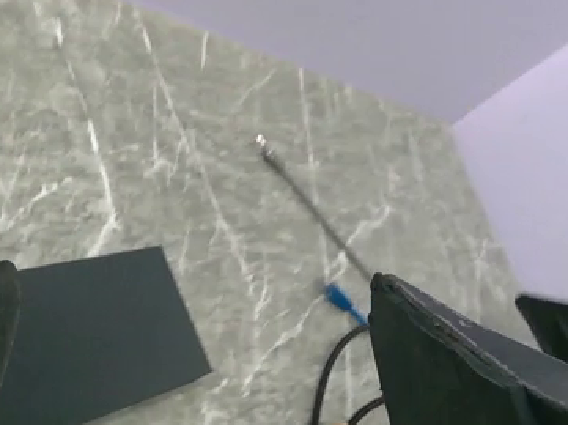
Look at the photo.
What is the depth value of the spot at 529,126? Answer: It's roughly 941 mm from the lens.
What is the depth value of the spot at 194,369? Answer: It's roughly 418 mm from the lens.
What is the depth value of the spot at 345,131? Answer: It's roughly 780 mm from the lens.
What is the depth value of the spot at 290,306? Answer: It's roughly 553 mm from the lens.
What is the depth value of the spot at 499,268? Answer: It's roughly 879 mm from the lens.
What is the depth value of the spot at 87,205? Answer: It's roughly 455 mm from the lens.
